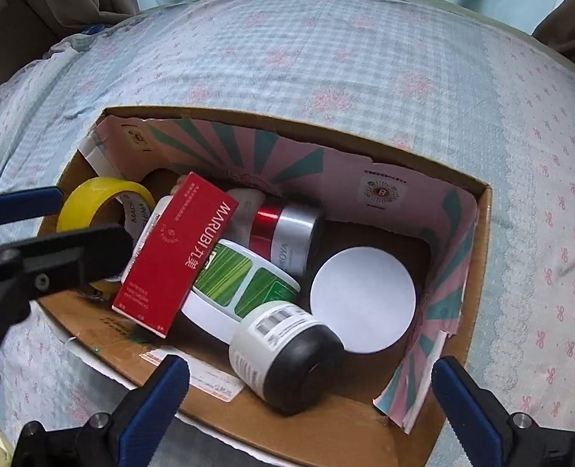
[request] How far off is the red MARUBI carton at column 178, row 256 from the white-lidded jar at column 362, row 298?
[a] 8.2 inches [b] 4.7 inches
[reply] b
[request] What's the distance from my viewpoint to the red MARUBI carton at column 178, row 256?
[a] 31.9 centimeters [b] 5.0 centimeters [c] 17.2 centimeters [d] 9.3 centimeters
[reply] c
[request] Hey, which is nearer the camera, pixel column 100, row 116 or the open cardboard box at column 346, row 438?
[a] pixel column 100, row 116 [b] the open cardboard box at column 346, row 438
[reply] b
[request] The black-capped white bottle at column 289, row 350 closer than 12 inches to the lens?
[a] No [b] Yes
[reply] b
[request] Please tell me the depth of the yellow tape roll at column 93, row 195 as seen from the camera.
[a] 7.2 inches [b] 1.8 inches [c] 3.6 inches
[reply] a
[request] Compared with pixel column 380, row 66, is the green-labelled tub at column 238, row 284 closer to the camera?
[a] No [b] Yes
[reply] b
